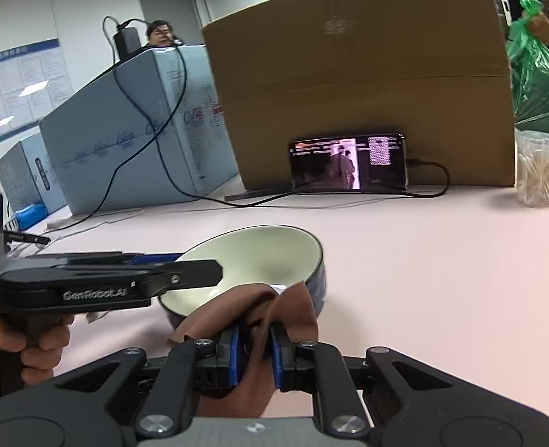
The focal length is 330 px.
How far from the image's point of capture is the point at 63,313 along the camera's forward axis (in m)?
0.146

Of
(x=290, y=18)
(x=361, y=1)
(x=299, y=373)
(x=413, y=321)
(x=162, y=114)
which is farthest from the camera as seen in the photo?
(x=162, y=114)

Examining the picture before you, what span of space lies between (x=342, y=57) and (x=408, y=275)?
285mm

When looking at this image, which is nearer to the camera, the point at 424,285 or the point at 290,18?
the point at 424,285

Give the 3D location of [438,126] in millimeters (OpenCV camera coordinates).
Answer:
(206, -124, 363)

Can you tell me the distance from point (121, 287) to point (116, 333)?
0.413 ft

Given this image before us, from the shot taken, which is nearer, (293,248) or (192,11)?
(293,248)

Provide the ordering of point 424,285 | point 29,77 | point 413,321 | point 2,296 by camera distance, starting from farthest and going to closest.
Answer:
1. point 29,77
2. point 424,285
3. point 413,321
4. point 2,296

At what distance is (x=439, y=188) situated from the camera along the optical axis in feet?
1.269

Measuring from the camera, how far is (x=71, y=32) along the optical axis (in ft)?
7.397

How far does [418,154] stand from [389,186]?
0.194 feet

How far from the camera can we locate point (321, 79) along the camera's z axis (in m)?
0.404

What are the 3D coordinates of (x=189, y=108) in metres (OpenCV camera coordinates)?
(-0.144, -0.202, 0.532)

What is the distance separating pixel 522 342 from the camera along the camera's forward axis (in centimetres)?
15.5

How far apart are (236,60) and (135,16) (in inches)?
139.78

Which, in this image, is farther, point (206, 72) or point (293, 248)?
point (206, 72)

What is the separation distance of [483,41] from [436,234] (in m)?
0.245

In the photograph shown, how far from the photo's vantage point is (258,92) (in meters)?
0.451

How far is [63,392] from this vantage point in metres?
0.054

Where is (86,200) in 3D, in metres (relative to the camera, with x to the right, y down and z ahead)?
(-0.456, -0.064, 0.707)

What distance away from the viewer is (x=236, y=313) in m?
0.119

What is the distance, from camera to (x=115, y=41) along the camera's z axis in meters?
0.562

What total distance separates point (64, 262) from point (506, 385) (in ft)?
0.948
